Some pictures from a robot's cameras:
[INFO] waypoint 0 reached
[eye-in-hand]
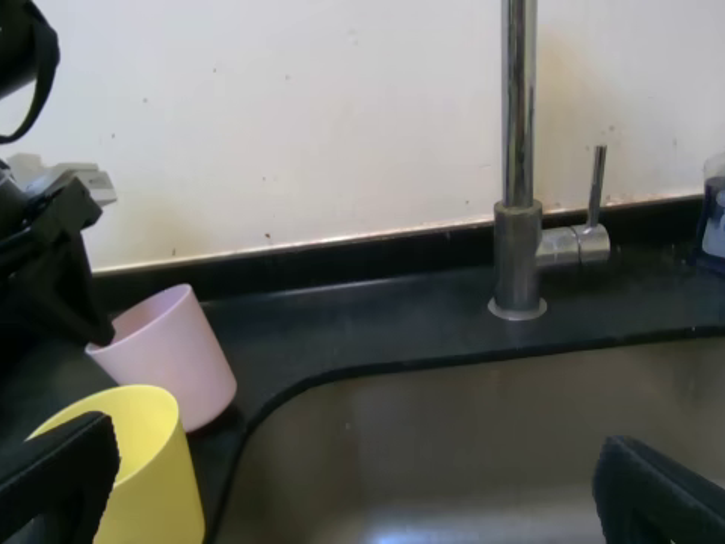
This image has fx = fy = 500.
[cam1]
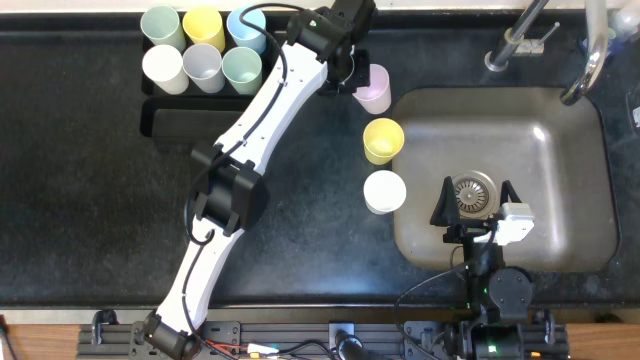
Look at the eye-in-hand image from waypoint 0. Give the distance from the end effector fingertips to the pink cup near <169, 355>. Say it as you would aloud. two hundred forty-one millimetres
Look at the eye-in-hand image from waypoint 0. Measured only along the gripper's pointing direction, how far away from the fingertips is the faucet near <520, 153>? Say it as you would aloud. three hundred three millimetres
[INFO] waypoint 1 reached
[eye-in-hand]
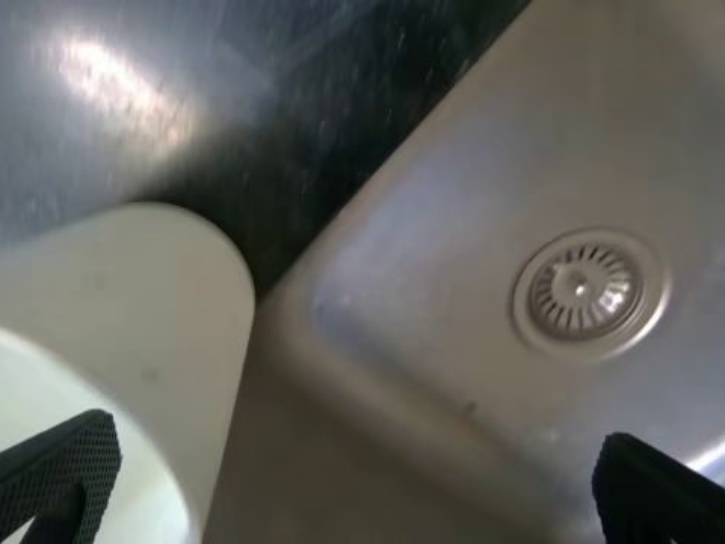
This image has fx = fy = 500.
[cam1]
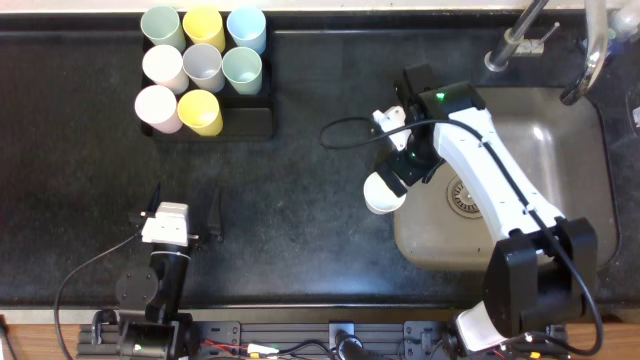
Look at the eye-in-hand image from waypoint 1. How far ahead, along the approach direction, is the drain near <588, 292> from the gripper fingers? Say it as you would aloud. seventy-nine millimetres
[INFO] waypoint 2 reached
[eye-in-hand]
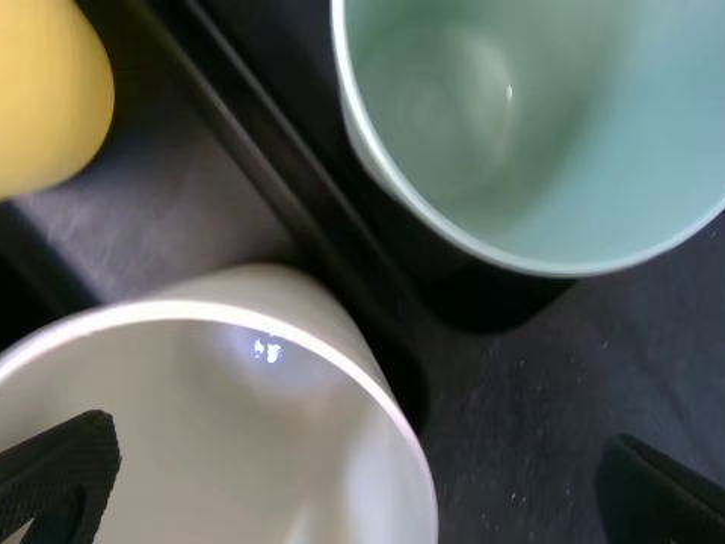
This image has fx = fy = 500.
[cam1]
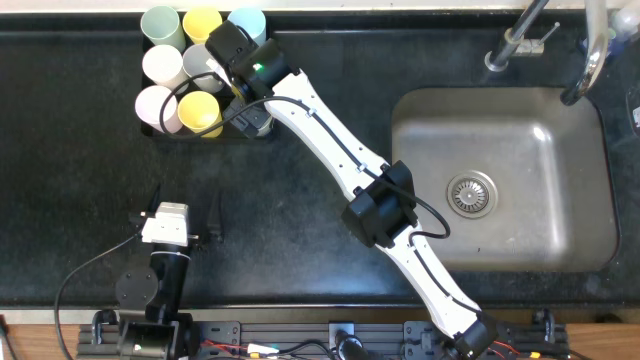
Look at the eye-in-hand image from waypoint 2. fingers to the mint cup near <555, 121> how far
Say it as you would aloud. one hundred seven millimetres
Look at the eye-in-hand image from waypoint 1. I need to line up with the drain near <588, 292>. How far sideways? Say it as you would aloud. right by seventy-eight millimetres
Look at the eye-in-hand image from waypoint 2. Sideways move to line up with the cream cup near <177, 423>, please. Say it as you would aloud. left by fifty-three millimetres
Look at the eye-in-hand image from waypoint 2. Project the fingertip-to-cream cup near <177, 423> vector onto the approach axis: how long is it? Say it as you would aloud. thirty-seven millimetres
